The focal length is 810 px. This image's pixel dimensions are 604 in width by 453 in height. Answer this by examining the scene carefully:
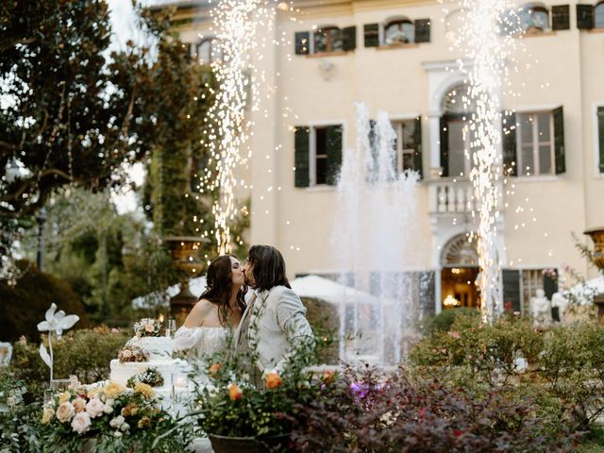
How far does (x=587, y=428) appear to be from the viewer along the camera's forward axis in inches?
302

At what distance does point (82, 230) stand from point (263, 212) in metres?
5.34

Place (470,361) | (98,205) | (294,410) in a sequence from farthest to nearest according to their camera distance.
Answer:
(98,205) → (470,361) → (294,410)

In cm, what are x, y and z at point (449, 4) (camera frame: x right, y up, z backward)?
(362, 544, -1983)

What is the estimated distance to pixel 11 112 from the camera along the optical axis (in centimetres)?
1350

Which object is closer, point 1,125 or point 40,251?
point 1,125

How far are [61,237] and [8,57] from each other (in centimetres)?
1039

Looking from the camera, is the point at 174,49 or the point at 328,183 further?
the point at 328,183

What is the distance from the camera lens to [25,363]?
36.3ft

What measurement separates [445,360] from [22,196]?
8.29m

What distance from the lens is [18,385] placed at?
19.9ft

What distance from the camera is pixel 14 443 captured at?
5504 millimetres

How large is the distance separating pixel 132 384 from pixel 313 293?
11313mm

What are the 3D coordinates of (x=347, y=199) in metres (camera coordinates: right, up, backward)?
(1.13, 0.66, -19.98)

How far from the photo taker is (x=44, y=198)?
14.4 metres

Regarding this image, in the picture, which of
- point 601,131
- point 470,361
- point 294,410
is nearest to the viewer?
point 294,410

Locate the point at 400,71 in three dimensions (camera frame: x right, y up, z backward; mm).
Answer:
(2457, 3868, -20172)

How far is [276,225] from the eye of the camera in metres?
20.4

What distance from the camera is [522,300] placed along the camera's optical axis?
1877 cm

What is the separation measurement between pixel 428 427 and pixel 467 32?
16926 millimetres

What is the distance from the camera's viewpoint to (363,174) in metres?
19.9

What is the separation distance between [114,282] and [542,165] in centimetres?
1287

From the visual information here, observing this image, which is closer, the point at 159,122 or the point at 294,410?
the point at 294,410
